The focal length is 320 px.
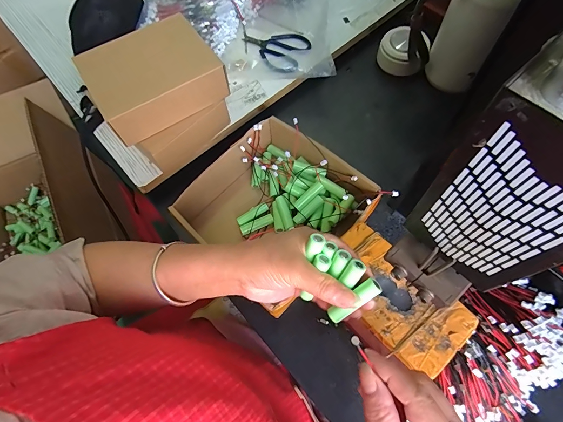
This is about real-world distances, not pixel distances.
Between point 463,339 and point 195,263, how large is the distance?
26.0cm

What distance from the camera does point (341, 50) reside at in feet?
1.88

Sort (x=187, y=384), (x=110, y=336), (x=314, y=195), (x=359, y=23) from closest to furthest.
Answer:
(x=187, y=384) < (x=110, y=336) < (x=314, y=195) < (x=359, y=23)

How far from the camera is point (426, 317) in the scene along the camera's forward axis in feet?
1.01

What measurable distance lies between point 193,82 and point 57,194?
52.1 centimetres

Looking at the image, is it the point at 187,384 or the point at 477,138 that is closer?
the point at 477,138

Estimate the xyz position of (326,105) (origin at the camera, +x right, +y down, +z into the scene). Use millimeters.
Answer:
(80, -188, 566)

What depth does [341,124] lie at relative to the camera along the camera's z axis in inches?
21.59

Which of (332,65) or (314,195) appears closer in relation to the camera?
(314,195)

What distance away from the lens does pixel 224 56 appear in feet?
1.83

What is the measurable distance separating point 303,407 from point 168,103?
0.42 meters

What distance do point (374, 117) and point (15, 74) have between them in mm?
1545

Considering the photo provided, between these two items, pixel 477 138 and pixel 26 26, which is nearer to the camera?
pixel 477 138

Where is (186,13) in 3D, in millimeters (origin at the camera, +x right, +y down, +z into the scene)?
(-160, -334, 537)

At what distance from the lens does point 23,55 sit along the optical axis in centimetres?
129.2

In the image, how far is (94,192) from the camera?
0.73 m

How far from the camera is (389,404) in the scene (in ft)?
0.69

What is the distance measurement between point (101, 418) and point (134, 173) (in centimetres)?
36.4

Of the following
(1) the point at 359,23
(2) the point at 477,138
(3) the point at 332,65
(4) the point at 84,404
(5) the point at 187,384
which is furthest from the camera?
(1) the point at 359,23

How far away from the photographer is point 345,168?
1.403 feet

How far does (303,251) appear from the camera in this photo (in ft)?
0.90

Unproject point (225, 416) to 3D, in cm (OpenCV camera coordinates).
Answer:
(-4.0, 14.5, 22.3)

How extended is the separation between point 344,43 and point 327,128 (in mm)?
158
